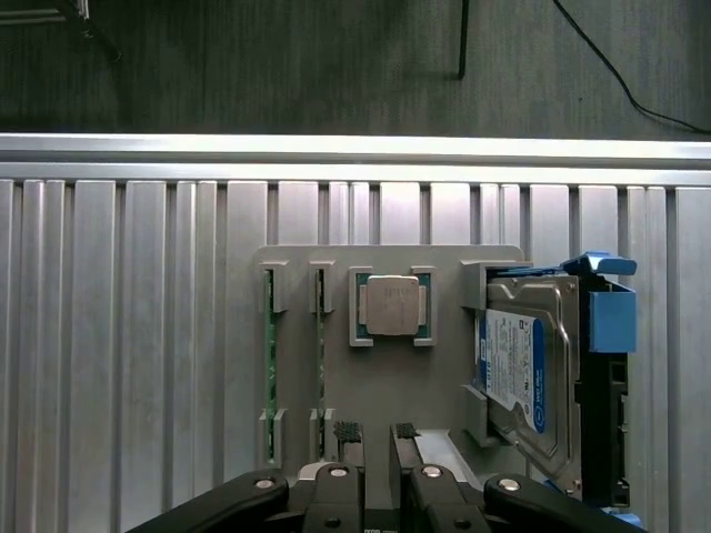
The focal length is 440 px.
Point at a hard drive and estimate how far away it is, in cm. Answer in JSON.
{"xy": [529, 322], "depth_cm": 23.4}
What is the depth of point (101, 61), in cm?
119.0
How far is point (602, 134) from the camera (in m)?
1.234
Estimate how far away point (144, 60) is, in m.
1.193
